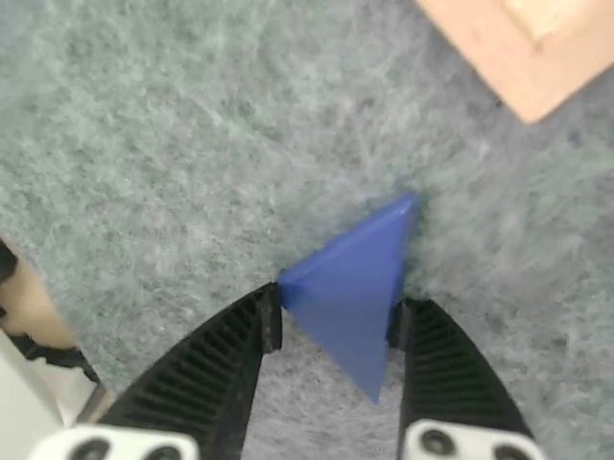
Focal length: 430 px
The loose blue triangle near (355, 282) or the square wooden tray near (499, 57): which one is nearer the camera?
square wooden tray
The spot at (591, 401) or the spot at (578, 143): which one is nearer the camera?
spot at (578, 143)
The spot at (428, 437) or the spot at (267, 178): which one is nearer the camera?
spot at (428, 437)
